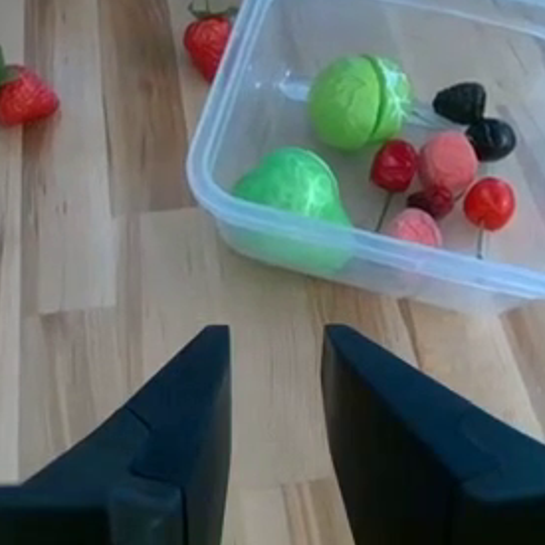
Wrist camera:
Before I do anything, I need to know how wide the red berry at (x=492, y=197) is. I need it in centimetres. 2.4 cm
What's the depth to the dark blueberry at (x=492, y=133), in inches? 12.9 in
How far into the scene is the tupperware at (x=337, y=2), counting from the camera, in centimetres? 35.5 cm
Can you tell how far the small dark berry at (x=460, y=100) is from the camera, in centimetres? 33.7 cm
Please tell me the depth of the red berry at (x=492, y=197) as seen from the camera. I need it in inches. 12.2 in
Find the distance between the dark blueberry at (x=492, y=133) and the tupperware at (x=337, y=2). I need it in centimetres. 11.0 cm
